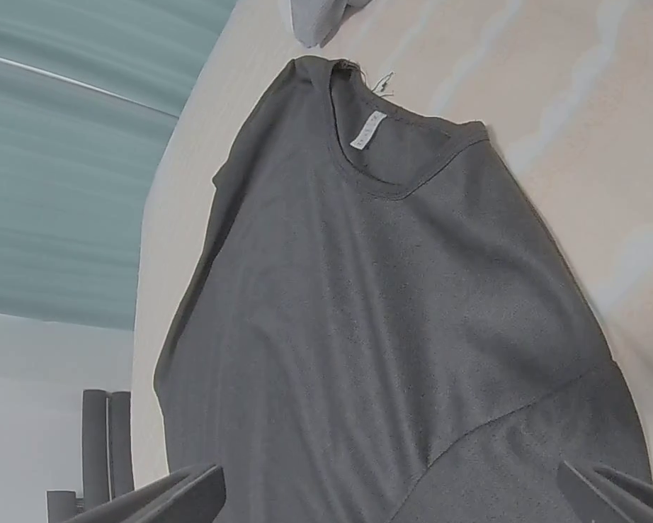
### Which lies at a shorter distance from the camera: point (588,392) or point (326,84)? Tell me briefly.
Point (588,392), it seems.

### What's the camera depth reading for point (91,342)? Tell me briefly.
Its depth is about 231.5 centimeters.

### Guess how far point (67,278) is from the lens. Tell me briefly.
Somewhere near 208.9 centimeters.

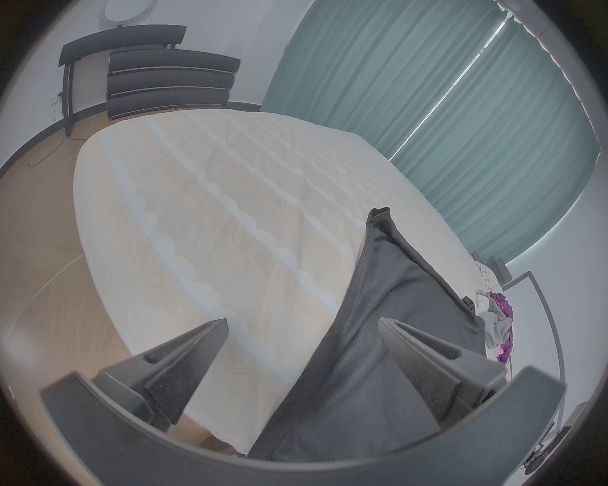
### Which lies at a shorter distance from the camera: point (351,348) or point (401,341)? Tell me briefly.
Point (401,341), it seems.

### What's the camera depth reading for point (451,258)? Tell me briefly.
Its depth is about 52.0 centimeters.

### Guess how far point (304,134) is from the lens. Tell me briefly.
Somewhere near 43.5 centimeters.

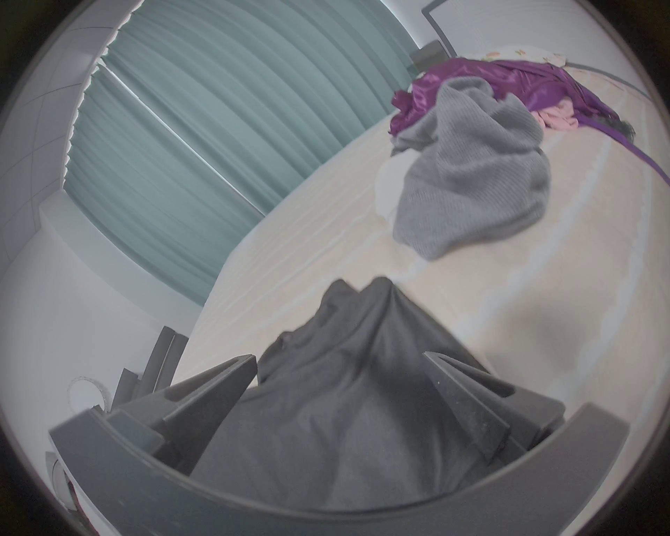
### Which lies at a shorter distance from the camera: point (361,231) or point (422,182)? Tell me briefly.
Point (422,182), it seems.

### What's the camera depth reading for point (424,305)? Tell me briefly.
Its depth is about 14.2 centimeters.

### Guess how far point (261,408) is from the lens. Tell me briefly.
Somewhere near 17.7 centimeters.

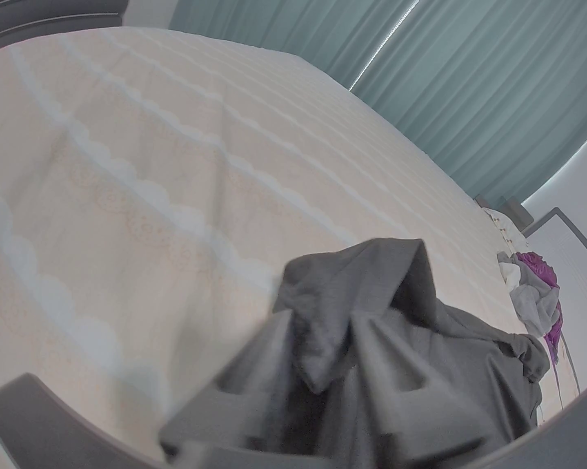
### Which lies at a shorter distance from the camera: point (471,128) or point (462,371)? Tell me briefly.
Point (462,371), it seems.

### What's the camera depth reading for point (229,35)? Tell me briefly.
Its depth is about 115.9 centimeters.

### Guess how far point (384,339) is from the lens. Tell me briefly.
Somewhere near 7.0 centimeters.

